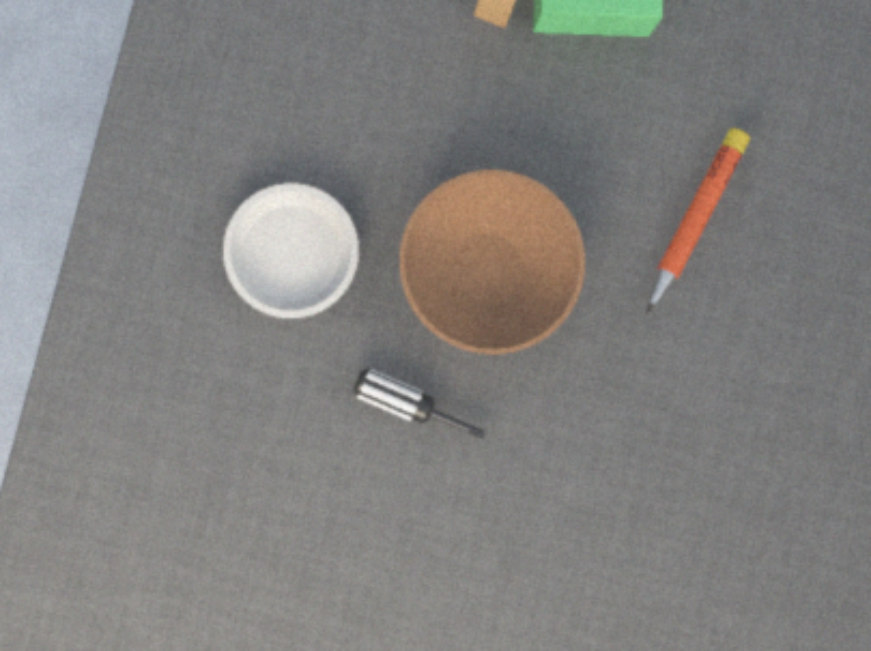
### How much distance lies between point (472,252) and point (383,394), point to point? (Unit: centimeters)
10.7 centimetres

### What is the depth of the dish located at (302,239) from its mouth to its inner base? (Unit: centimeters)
1.4 centimetres

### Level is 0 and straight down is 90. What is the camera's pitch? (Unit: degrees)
84 deg

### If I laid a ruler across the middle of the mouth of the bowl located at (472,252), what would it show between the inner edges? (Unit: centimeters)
10.6 centimetres

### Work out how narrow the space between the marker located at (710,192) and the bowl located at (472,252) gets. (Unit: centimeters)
5.3 centimetres

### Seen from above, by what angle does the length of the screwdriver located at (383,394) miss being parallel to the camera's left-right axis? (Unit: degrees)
23 deg

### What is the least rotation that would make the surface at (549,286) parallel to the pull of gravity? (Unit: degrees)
46 deg

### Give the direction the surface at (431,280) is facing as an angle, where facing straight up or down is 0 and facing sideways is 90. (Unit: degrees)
42 deg

